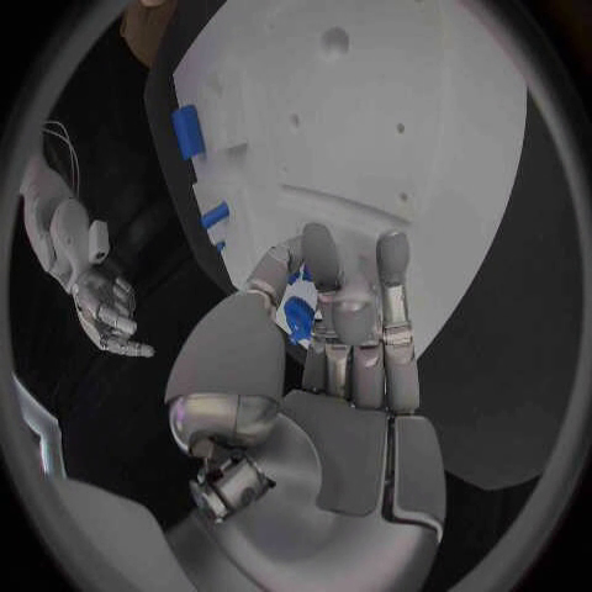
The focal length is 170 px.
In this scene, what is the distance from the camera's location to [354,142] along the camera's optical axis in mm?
79

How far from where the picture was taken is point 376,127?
0.07m

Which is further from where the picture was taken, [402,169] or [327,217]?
[327,217]

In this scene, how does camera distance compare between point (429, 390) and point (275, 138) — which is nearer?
point (275, 138)

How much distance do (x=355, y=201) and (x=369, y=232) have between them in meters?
0.02

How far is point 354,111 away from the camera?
0.07 meters

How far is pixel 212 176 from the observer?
20.1cm

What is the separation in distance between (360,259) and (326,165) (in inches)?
2.33

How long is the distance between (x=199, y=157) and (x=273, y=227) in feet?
0.55

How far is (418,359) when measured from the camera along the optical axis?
0.14 m

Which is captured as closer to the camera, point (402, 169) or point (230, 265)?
point (402, 169)

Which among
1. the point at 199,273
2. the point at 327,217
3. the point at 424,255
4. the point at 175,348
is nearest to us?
the point at 424,255

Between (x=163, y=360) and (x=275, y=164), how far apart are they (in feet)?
2.85

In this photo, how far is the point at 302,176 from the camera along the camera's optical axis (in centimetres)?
11.3

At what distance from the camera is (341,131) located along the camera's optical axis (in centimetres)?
7.9

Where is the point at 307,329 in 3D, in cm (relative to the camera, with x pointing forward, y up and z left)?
(20.8, -3.6, -1.1)

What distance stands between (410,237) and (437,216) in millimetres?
21

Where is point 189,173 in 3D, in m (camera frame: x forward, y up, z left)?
(0.259, 0.190, 0.215)

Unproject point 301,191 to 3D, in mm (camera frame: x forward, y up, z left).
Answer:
(129, 67, -2)

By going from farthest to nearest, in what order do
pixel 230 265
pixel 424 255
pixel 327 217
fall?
1. pixel 230 265
2. pixel 327 217
3. pixel 424 255

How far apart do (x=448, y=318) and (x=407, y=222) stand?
7.3cm

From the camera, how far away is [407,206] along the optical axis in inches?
3.08

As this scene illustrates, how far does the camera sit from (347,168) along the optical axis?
0.09 m
